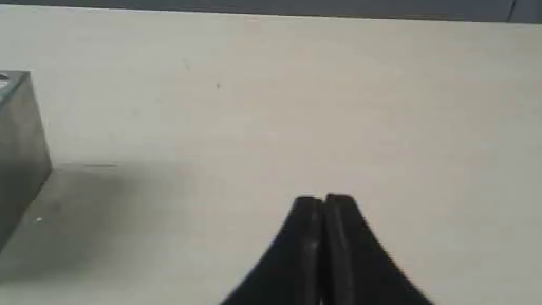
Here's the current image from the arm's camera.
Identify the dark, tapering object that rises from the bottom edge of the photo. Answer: It appears to be the black gripper, with its two fingers close together.
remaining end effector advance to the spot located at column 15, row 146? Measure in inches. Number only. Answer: 8.2
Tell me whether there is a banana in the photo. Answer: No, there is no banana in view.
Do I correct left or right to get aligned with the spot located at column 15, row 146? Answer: left
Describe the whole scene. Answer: A pale, mostly bare tabletop fills the view, with a dark gray strip beyond its far edge. A gray, metallic-looking object is partly visible at the left edge and casts a shadow on the table. A black gripper points into the scene from the bottom.
